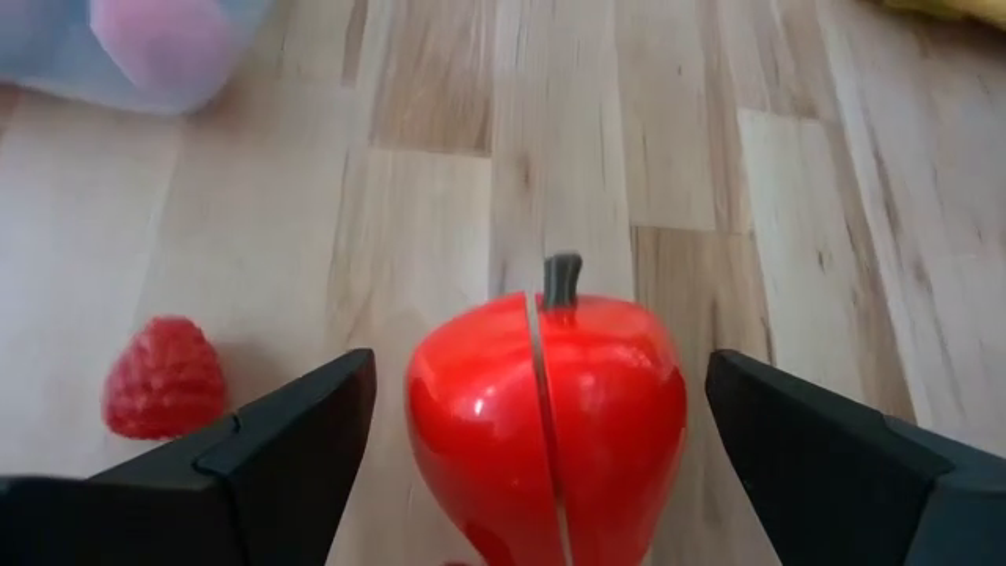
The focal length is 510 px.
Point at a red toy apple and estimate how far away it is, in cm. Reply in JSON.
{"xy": [546, 401], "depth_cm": 8.5}
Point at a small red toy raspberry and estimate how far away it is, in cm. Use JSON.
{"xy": [165, 387], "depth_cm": 10.7}
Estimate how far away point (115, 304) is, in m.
0.12
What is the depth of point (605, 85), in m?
0.17
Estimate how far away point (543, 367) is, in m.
0.09
